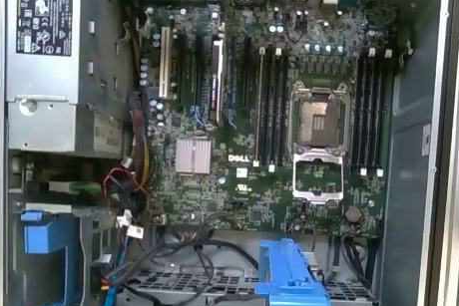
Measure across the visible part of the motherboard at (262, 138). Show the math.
Real span: about 28.8 cm
Edges: (258, 230), (269, 1)
Span in pixels = sqrt((269 - 258)^2 + (230 - 1)^2) = 229 px
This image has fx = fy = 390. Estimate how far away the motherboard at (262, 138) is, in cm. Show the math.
Distance from the camera = focal length * real span / span in pixels = 390 * 28.8 / 229 = 49.0 cm
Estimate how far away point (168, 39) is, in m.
0.477
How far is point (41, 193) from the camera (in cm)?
39.4
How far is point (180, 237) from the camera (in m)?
0.513
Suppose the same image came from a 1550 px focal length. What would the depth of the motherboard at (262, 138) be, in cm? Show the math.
Distance from the camera = focal length * real span / span in pixels = 1550 * 28.8 / 229 = 194.9 cm
